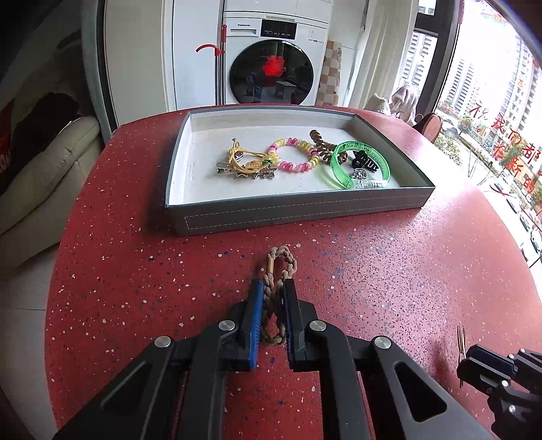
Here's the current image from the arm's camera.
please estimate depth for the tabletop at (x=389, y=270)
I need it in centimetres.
around 16.2 cm
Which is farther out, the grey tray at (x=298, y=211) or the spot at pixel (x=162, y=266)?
the grey tray at (x=298, y=211)
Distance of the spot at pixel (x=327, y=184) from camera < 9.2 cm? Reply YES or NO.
NO
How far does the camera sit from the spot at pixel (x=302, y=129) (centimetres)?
around 31.2 cm
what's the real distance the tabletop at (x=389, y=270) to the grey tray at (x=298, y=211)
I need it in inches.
around 3.8 in
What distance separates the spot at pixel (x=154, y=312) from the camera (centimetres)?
around 12.4 cm
